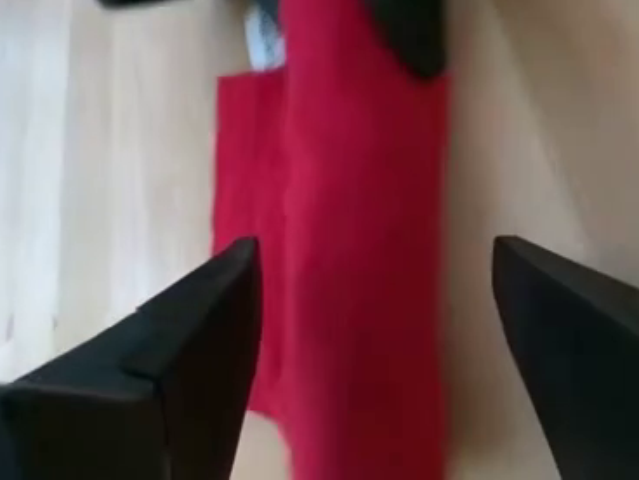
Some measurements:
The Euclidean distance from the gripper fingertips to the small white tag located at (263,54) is 5 inches.
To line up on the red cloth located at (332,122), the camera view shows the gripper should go up.
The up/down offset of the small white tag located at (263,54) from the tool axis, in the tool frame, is 1 inch up.
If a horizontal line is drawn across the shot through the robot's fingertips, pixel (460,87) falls above it.
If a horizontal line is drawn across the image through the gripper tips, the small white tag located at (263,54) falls above it.
